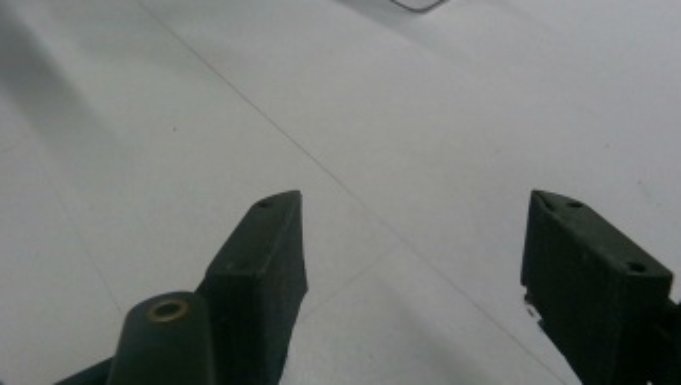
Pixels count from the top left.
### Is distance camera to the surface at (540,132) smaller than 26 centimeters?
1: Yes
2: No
1

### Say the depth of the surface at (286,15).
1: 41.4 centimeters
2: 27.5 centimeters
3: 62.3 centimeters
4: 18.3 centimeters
2

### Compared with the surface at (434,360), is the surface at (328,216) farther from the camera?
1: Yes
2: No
1

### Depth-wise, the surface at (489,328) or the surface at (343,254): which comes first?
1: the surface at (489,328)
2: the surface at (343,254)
1

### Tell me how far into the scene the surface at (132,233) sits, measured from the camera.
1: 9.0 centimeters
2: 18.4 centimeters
2

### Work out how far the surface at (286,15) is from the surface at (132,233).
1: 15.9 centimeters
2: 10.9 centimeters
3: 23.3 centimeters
1

